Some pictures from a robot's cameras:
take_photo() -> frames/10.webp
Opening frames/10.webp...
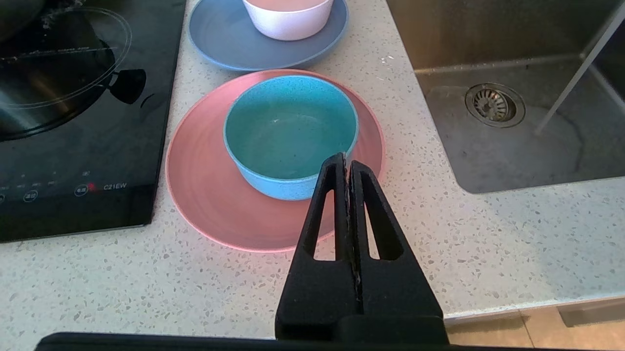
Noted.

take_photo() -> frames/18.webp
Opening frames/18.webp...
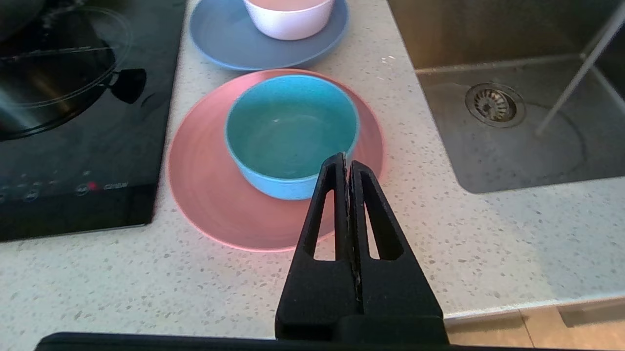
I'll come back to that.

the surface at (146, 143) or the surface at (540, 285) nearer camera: the surface at (540, 285)
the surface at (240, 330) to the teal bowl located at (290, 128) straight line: 0.182 meters
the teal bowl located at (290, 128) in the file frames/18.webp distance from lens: 0.309 meters
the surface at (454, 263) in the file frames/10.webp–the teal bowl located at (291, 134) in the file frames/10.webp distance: 0.185 meters
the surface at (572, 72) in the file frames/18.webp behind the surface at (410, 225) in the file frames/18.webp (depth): 0.385 meters
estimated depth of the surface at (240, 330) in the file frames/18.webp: 0.242 meters
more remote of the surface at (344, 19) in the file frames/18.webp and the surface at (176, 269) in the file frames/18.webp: the surface at (344, 19) in the file frames/18.webp
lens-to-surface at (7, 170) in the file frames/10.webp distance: 0.314 meters
